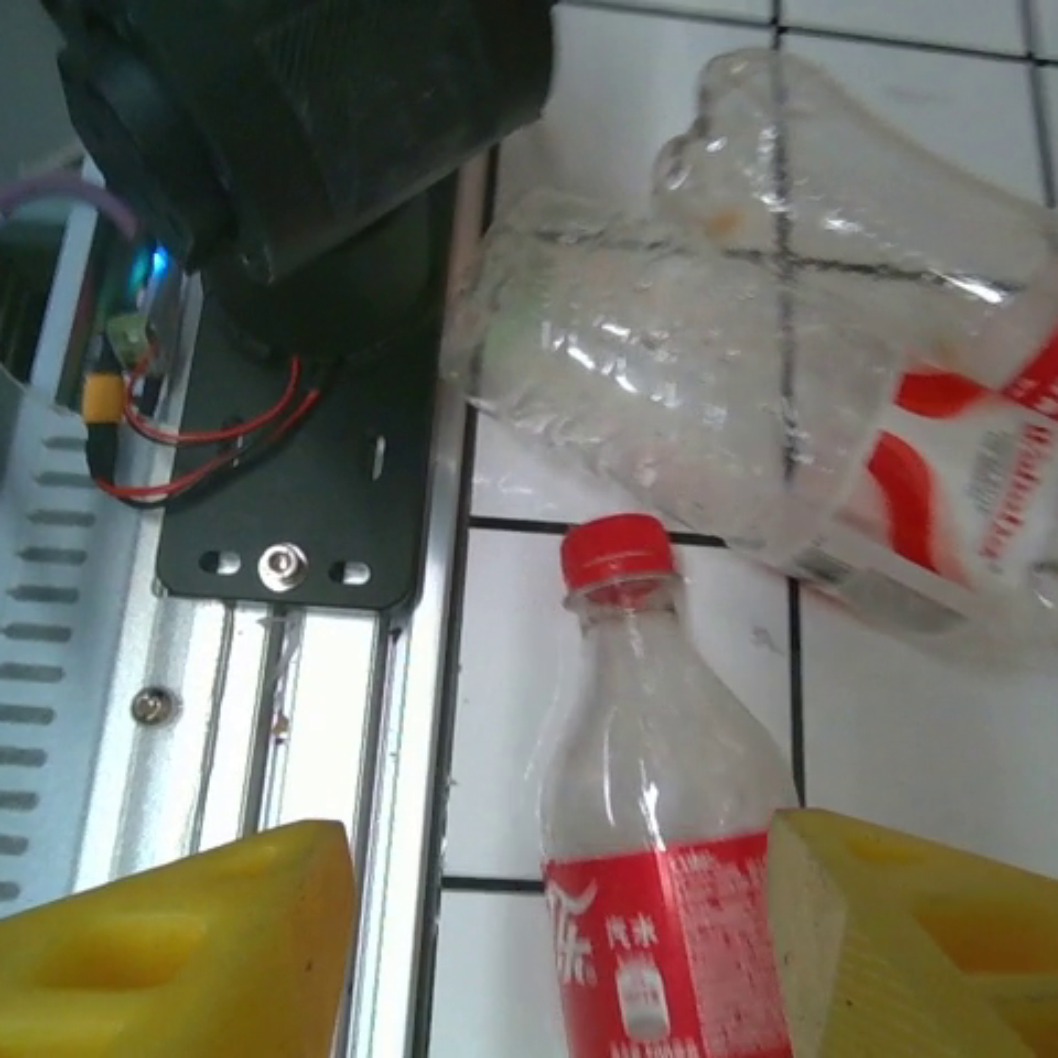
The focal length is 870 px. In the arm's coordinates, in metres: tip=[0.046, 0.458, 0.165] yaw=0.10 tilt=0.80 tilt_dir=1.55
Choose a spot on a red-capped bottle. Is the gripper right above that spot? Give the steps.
Red-capped bottle: pixel (660, 739)
Spot straight below the gripper: (488, 848)
Gap right in the image ≈ 0.039 m
Gap up in the image ≈ 0.024 m
Image right, in the arm's axes = (cos(yaw), sin(yaw)) = (cos(0.10), sin(0.10)) = (0.995, 0.100)
Image up, in the arm's axes = (-sin(yaw), cos(yaw)) = (-0.100, 0.995)
Move = gap right · image right + gap up · image up = 0.039 · (0.995, 0.100) + 0.024 · (-0.100, 0.995) = (0.036, 0.028) m
Target = tip + move = (0.046, 0.458) + (0.036, 0.028) = (0.082, 0.486) m
Length of the move = √(0.036² + 0.028²) = 0.046 m
Lined up (within 0.02 m)? 0.046 ≥ 0.02, so no
